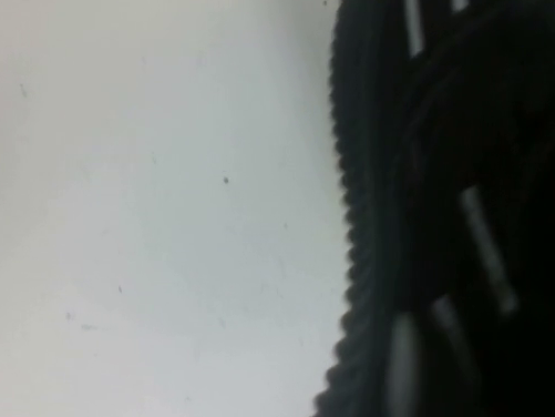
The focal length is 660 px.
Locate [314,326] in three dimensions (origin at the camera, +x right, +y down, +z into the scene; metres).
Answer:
(0.022, 0.071, 0.397)

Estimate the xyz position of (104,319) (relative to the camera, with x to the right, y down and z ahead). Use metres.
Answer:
(-0.095, 0.061, 0.363)

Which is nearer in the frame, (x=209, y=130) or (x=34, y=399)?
(x=34, y=399)

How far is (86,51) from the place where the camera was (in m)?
0.415

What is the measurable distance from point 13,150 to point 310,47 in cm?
21.0

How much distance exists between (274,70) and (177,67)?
0.215ft

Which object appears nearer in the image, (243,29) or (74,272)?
(74,272)

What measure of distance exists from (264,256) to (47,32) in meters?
0.191

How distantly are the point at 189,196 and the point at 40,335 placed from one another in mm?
117

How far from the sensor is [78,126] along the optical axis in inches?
15.61

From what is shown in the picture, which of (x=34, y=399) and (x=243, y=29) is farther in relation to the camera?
(x=243, y=29)

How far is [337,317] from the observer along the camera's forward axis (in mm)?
403

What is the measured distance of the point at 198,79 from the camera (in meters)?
0.432

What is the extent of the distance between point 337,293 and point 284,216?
5.8 centimetres

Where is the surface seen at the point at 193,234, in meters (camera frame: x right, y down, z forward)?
(-0.050, 0.016, 0.395)

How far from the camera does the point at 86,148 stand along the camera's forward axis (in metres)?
0.394

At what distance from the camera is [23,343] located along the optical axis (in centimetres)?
34.7

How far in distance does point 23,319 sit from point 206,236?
11.2 centimetres

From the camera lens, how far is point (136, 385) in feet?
1.163

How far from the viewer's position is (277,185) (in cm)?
42.3

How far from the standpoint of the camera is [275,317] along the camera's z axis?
39.1cm
